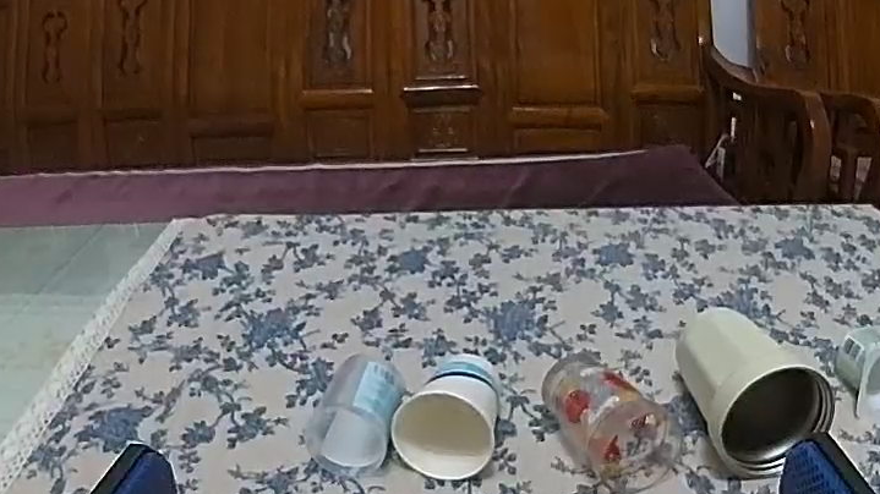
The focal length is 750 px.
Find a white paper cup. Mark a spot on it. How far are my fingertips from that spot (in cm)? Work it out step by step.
Where the fingertips would meet: pixel (479, 431), depth ≈ 13.1 cm
White paper cup: pixel (444, 427), depth ≈ 50.0 cm
Ahead = object depth − fingertip depth = 50.0 − 13.1 = 36.9 cm
Right of the fingertips ≈ -2.5 cm
Down from the fingertips ≈ 9.6 cm
Total distance = √(ahead² + right² + down²) = √(36.9² + (-2.5)² + 9.6²) = 38.2 cm
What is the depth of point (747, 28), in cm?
163.6
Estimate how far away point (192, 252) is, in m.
0.870
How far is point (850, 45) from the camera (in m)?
1.578
